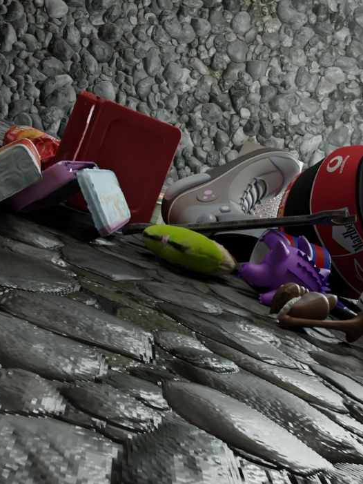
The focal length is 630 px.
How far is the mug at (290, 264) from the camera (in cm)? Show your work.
Opposite edges: (240, 270), (330, 270)
Physical size across the line of sight ~ 11.3 cm
Apparent size = 330 - 240 = 90 px
Distance from the camera = focal length * physical size / apparent size = 630 * 11.3 / 90 = 79.1 cm
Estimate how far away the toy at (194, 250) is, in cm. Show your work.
Opposite edges: (142, 234), (236, 264)
Physical size across the line of sight ~ 11.2 cm
Apparent size = sqrt((236 - 142)**2 + (264 - 234)**2) = 99 px
Distance from the camera = focal length * physical size / apparent size = 630 * 11.2 / 99 = 71.3 cm
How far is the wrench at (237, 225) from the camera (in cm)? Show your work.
Opposite edges: (121, 232), (355, 216)
Physical size across the line of sight ~ 27.4 cm
Apparent size = sqrt((355 - 121)**2 + (232 - 216)**2) = 235 px
Distance from the camera = focal length * physical size / apparent size = 630 * 27.4 / 235 = 73.5 cm
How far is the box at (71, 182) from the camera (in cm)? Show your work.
Opposite edges: (20, 190), (127, 222)
Physical size across the line of sight ~ 13.0 cm
Apparent size = sqrt((127 - 20)**2 + (222 - 190)**2) = 112 px
Distance from the camera = focal length * physical size / apparent size = 630 * 13.0 / 112 = 73.1 cm
